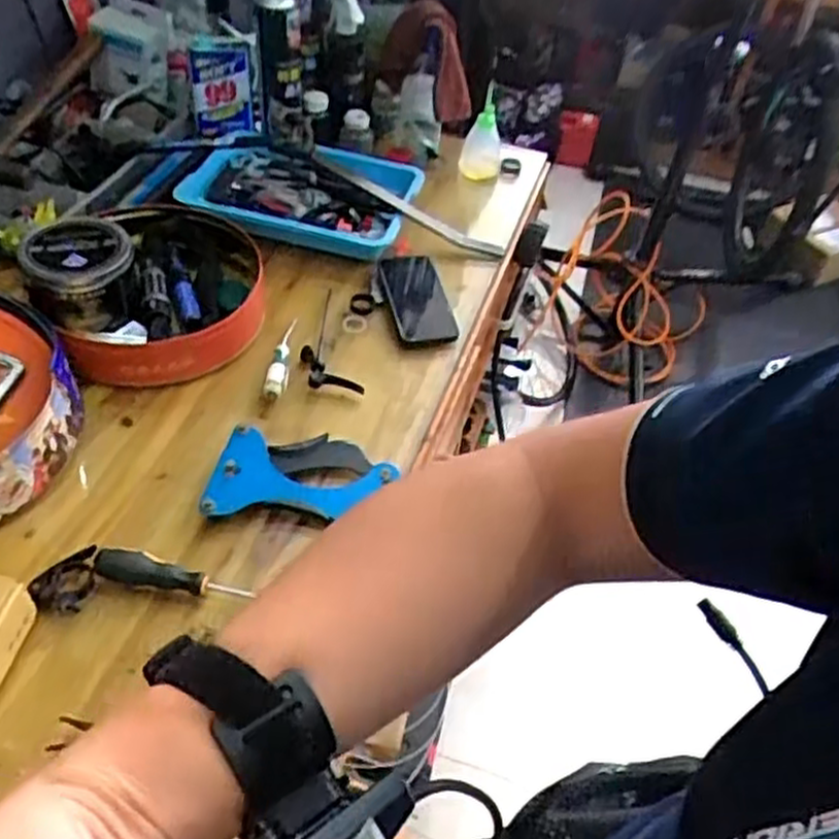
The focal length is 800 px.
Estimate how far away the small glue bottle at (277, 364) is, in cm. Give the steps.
Endpoints: (294, 319), (273, 400)
Actual size ≈ 10.2 cm
Apparent size = √((294 - 273)² + (400 - 319)²) = 84 px
Distance from the camera = focal length · actual size / apparent size = 800 · 10.2 / 84 = 97.1 cm
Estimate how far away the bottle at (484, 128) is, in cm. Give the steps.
Endpoints: (489, 82), (489, 180)
Actual size ≈ 16.9 cm
Apparent size = 180 - 82 = 98 px
Distance from the camera = focal length · actual size / apparent size = 800 · 16.9 / 98 = 138.0 cm
